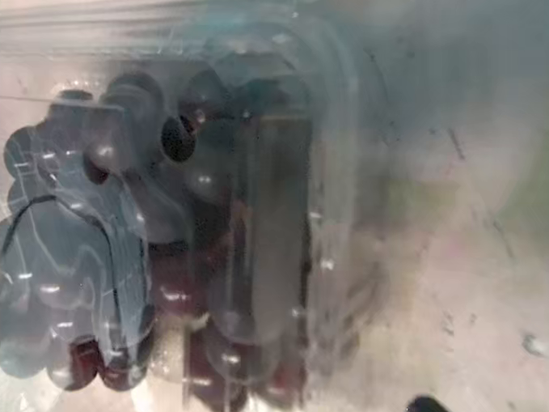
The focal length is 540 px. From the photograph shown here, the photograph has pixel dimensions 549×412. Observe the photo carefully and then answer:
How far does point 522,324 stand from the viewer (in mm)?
145

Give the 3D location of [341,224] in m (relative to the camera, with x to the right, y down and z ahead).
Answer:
(0.017, 0.004, 0.162)

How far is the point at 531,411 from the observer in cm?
14.8

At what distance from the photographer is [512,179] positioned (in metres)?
0.14

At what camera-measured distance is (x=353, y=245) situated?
0.16m

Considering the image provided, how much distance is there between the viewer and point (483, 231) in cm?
14.5

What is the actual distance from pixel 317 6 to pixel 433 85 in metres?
0.04

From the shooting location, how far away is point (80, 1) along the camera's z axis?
0.20 m

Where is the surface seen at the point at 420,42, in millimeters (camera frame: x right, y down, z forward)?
(35, -39, 144)

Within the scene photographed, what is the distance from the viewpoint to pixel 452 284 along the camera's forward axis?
15.1cm

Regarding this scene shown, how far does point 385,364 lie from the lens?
0.16 m

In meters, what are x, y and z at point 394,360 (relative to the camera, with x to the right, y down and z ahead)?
(0.029, 0.036, 0.161)

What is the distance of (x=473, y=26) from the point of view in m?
0.14
